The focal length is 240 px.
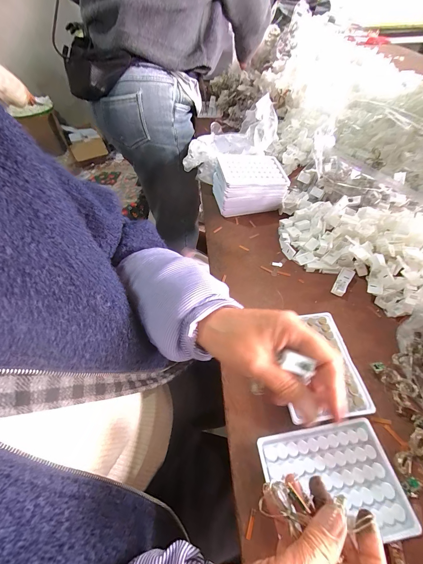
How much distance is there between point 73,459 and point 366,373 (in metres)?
0.344

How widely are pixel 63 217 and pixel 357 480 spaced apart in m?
0.379

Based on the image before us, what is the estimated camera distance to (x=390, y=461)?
0.261m

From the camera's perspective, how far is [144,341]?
26.9 cm

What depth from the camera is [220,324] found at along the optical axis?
0.220 metres

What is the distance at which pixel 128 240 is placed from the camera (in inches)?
12.45

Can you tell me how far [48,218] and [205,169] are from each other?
42.1 cm

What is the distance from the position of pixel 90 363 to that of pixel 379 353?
36.4 centimetres

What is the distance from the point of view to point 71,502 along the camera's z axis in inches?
7.36

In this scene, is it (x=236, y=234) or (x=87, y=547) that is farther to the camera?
(x=236, y=234)

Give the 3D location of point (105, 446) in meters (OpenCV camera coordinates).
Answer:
(-0.109, 0.169, 0.246)

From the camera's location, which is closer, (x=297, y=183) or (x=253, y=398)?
(x=253, y=398)

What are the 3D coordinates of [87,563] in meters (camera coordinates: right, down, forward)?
(-0.086, 0.195, 0.166)

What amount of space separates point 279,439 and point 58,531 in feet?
0.682

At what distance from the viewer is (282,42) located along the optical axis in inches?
40.73

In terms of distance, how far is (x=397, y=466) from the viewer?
0.844ft

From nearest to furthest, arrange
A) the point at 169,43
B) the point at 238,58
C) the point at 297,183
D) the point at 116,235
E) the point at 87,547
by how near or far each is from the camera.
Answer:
the point at 87,547 → the point at 116,235 → the point at 297,183 → the point at 169,43 → the point at 238,58

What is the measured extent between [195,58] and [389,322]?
0.759 meters

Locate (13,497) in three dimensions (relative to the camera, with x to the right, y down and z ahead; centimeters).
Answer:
(-13.1, 14.3, 15.9)

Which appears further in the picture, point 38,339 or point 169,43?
point 169,43

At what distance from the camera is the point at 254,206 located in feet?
1.645

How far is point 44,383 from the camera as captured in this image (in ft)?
0.639

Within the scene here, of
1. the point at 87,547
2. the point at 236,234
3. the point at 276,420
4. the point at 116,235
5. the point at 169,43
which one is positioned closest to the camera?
the point at 87,547
